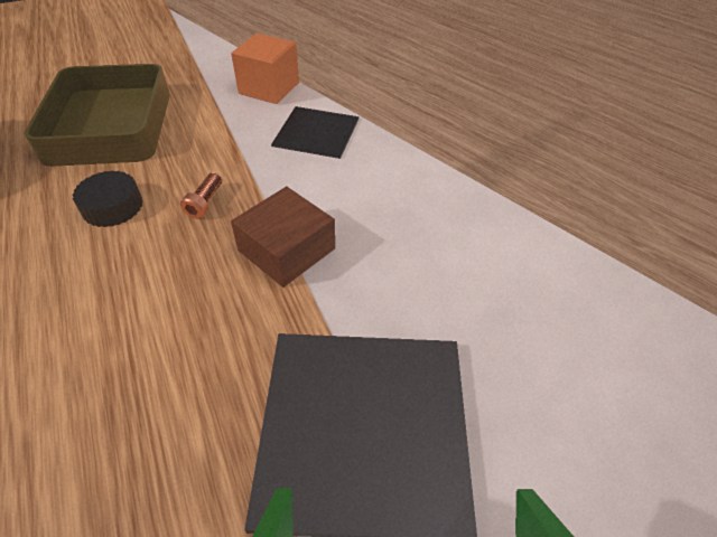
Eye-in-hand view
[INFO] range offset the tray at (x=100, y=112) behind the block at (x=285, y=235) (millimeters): 110
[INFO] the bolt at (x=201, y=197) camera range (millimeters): 295
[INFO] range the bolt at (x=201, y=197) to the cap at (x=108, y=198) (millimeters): 54
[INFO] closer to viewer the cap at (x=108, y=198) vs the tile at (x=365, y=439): tile
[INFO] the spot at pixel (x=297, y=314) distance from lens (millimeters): 258
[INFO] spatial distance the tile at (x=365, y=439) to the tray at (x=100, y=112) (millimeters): 317
